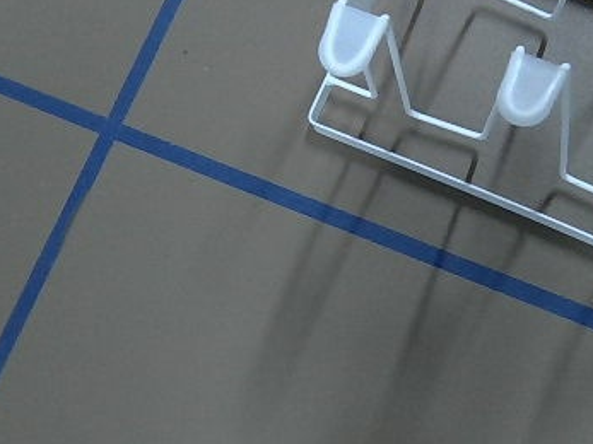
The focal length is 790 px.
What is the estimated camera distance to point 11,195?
0.467 m

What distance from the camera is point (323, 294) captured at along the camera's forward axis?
41.9 cm

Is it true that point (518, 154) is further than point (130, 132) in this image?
No

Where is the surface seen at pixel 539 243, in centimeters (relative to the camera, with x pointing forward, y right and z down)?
(39.9, 12.6, 1.1)

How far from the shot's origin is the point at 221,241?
43.6 cm

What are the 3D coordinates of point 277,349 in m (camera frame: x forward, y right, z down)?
(0.418, -0.010, 0.067)

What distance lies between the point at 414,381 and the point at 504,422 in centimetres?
5.0

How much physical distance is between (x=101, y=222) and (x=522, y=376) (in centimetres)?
24.2

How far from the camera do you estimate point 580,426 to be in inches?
14.91

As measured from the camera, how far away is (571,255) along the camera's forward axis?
39.4 centimetres

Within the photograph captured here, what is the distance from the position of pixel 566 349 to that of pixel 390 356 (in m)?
0.090

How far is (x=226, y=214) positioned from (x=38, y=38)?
15.8cm

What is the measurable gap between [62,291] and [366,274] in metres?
0.167

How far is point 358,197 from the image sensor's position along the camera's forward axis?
1.392 feet

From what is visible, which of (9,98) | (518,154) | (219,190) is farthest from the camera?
(9,98)

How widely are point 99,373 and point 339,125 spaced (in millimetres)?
184

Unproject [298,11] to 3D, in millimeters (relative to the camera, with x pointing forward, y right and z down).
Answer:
(452, 1, -120)

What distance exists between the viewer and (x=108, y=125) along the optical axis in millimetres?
463

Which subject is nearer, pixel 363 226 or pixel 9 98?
pixel 363 226

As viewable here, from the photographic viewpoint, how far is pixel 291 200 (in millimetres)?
432

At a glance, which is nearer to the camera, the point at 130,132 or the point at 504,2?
the point at 504,2

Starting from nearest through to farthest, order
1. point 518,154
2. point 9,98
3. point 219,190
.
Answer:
point 518,154 → point 219,190 → point 9,98

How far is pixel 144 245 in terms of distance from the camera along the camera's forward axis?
44.5cm
